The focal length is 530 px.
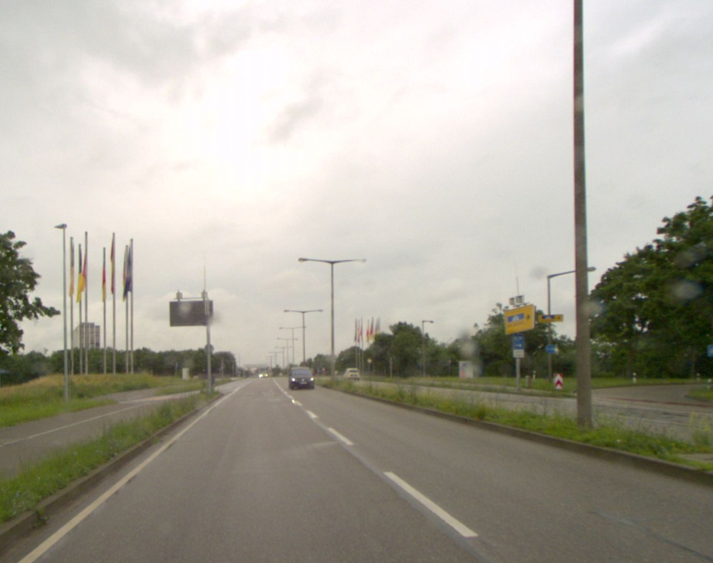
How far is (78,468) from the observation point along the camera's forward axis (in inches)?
274

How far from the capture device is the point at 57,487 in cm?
584

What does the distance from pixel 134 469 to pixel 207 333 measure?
22.5m

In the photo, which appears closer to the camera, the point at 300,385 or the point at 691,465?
the point at 691,465

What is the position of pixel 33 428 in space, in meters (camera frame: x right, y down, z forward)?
(-8.81, 3.87, 12.66)

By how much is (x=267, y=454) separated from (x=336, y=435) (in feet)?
9.93

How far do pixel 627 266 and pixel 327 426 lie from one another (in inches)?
2226

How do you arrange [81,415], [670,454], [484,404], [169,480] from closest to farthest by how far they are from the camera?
1. [169,480]
2. [670,454]
3. [484,404]
4. [81,415]

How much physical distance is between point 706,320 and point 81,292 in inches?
2672

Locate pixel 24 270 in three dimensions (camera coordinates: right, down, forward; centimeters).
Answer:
(-2008, -83, 2939)

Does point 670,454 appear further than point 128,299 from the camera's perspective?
No

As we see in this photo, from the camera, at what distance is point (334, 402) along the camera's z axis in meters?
23.8

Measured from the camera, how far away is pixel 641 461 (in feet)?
26.7

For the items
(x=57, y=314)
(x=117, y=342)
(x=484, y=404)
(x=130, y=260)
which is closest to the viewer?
(x=484, y=404)

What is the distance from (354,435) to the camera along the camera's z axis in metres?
12.5

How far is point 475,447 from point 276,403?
14964 mm

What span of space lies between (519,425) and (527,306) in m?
21.2

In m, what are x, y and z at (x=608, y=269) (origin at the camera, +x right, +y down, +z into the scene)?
(27.12, -0.55, 67.93)

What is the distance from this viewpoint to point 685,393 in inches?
1660

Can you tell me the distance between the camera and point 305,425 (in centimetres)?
1469

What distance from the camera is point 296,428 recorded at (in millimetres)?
14027

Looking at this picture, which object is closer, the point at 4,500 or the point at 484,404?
the point at 4,500

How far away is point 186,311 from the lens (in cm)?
3079
